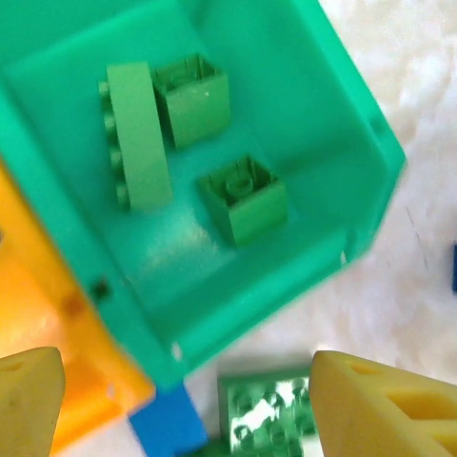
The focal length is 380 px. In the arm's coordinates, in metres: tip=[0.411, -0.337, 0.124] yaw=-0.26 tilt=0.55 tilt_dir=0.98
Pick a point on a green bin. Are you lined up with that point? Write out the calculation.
Green bin: at (314, 86)
Spot straight below the gripper: (162, 331)
Gap right in the picture ≈ 0.056 m
Gap up in the picture ≈ 0.093 m
Picture right, in the arm's axes = (cos(yaw), sin(yaw)) = (cos(-0.26), sin(-0.26)) = (0.966, -0.257)
Picture up, in the arm's axes = (-sin(yaw), cos(yaw)) = (0.257, 0.966)
Move = gap right × picture right + gap up × picture up = 0.056 × (0.966, -0.257) + 0.093 × (0.257, 0.966) = (0.078, 0.075) m
New position = tip + move = (0.411, -0.337) + (0.078, 0.075) = (0.489, -0.262) m
Length of the move = √(0.078² + 0.075²) = 0.108 m
Lined up (within 0.02 m)? 0.108 ≥ 0.02, so no
